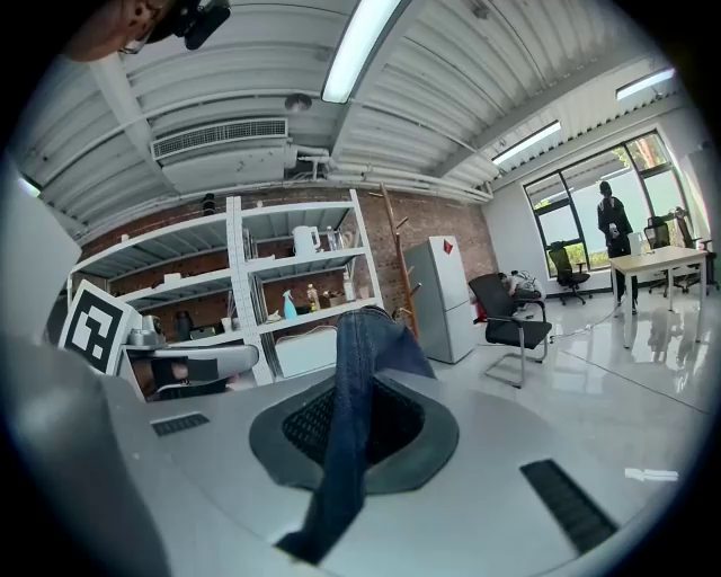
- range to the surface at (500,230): 3.24 m
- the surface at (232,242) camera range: 0.99 m
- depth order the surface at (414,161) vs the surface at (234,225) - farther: the surface at (414,161)
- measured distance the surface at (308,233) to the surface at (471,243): 3.28 m
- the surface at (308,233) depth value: 1.25 m
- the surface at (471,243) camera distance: 3.09 m
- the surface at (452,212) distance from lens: 2.98 m
